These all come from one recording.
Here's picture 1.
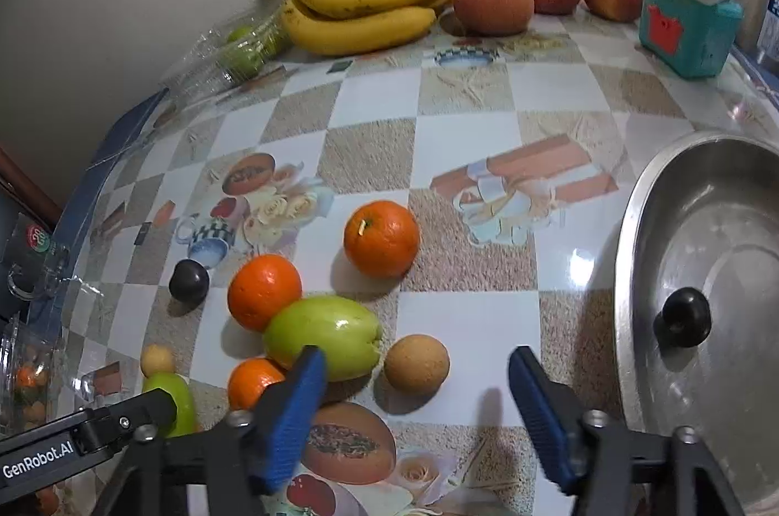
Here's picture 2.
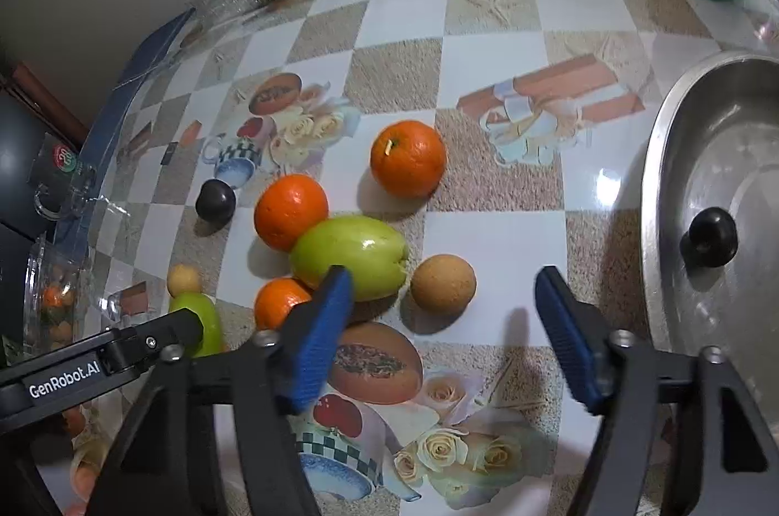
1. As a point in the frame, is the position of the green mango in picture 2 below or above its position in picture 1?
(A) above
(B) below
(A)
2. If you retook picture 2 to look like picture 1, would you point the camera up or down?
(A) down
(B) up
(B)
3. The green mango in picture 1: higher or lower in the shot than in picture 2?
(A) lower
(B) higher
(A)
